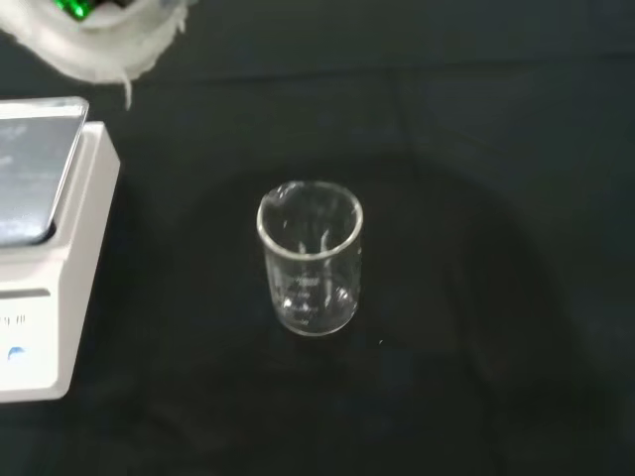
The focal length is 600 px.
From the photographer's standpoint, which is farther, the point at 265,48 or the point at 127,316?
the point at 265,48

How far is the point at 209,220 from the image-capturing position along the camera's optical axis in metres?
0.51

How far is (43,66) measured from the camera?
0.67m

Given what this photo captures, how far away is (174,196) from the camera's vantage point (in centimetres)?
53.4

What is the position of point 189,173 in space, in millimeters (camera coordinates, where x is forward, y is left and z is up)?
(553, 120, 60)

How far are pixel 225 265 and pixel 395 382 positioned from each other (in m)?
0.16

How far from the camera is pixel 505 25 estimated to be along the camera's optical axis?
0.70 meters

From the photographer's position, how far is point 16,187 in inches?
17.44

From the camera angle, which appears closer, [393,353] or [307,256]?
[307,256]

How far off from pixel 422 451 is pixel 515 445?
0.06 m

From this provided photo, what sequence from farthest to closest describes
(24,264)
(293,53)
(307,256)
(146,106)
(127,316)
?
(293,53) > (146,106) > (127,316) > (24,264) > (307,256)

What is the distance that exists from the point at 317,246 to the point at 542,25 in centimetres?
44.3

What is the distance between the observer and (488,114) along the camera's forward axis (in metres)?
0.60

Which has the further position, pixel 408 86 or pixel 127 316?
pixel 408 86

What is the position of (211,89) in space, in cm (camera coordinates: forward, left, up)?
(63.3, 11.3, 15.6)

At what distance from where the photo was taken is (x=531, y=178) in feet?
1.76

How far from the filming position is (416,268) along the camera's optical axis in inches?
18.76

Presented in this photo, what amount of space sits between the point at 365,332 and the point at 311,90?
296 millimetres

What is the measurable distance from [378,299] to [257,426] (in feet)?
0.43

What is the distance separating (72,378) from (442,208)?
1.034 ft

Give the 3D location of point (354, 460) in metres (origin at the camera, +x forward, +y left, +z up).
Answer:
(0.380, -0.021, -0.139)

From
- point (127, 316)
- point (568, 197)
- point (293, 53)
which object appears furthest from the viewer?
point (293, 53)

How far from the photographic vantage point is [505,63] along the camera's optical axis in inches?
25.68
